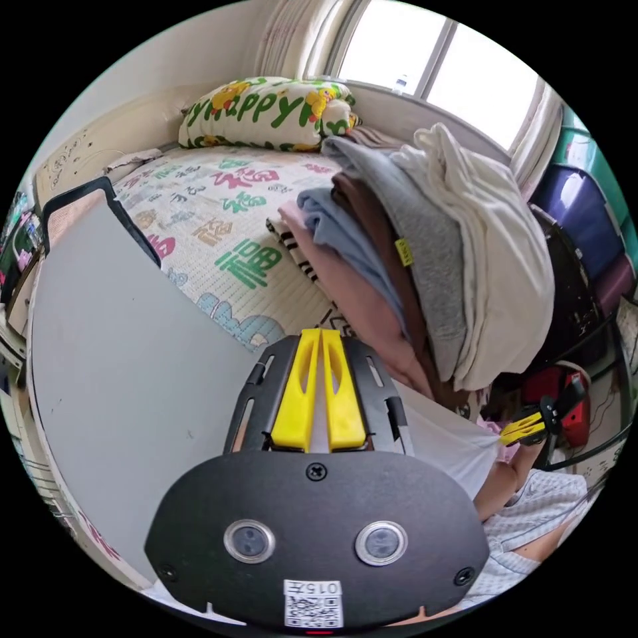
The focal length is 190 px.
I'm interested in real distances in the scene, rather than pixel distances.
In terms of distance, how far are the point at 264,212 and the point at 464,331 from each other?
44.8cm

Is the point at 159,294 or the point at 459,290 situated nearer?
the point at 459,290

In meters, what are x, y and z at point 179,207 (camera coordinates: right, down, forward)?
(-0.384, -0.320, 0.352)

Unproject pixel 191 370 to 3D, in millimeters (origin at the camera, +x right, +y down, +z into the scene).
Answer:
(-160, 54, 191)

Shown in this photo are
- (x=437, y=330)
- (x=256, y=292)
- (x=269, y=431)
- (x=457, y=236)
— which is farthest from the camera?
(x=256, y=292)

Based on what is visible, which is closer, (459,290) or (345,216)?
(459,290)

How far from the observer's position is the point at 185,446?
0.15 meters

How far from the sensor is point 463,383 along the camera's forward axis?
0.714 feet

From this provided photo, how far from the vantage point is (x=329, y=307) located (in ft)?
0.94

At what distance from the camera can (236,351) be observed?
21.7cm

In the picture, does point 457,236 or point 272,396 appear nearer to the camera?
point 272,396

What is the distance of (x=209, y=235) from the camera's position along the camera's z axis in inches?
12.32

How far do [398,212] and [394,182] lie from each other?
1.71 inches

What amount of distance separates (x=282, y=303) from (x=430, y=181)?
10.55 inches

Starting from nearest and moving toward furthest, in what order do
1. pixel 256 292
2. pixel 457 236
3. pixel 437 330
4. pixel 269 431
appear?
pixel 269 431
pixel 457 236
pixel 437 330
pixel 256 292

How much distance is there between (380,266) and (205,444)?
294 millimetres

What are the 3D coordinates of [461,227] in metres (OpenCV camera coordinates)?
(0.158, -0.111, 0.158)

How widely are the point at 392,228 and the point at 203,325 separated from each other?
268 mm

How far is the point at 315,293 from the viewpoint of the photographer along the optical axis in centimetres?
29.5

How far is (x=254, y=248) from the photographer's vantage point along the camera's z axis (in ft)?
1.03

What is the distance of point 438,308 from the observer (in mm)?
195

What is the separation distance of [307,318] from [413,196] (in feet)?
0.70

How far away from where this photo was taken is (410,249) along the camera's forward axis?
0.18 metres
